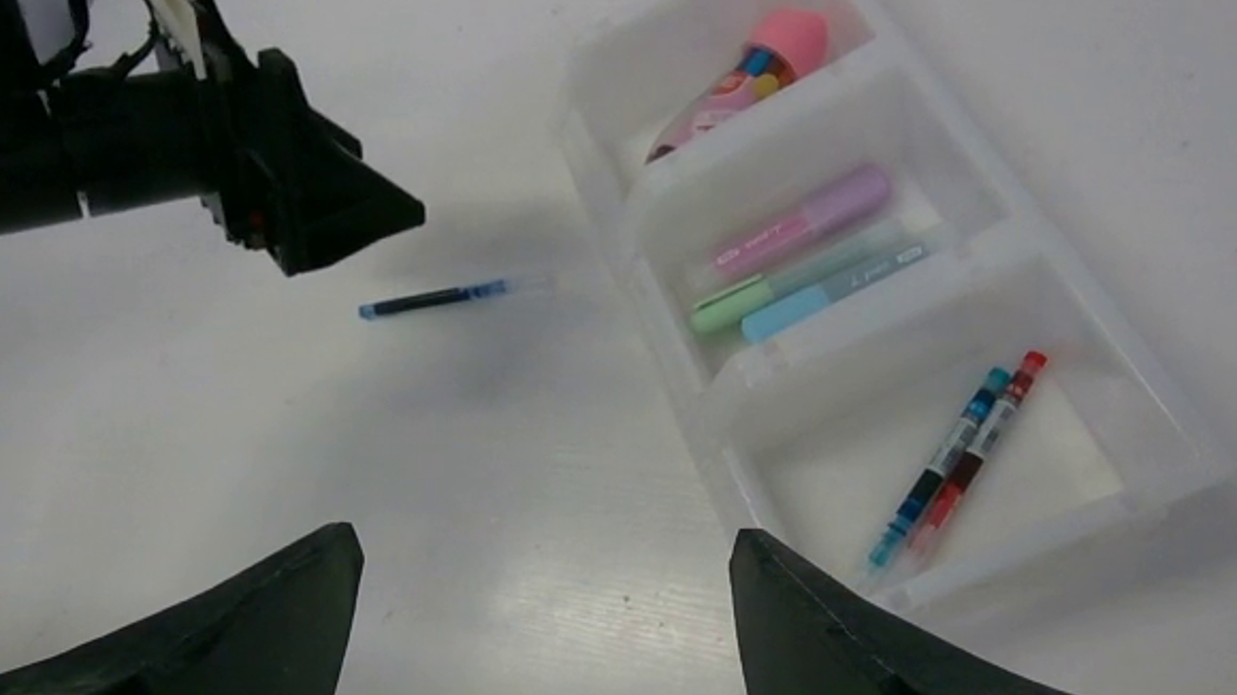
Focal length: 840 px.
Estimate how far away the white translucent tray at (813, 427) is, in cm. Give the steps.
Real span ~ 36.8 cm
Edge pixels: (625, 21), (1044, 583)
Apparent span = sqrt((1044 - 625)**2 + (583 - 21)**2) = 701 px
Depth = focal length * real span / apparent span = 840 * 36.8 / 701 = 44.1 cm
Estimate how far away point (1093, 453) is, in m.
0.375
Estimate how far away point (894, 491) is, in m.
0.404
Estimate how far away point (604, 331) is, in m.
0.498
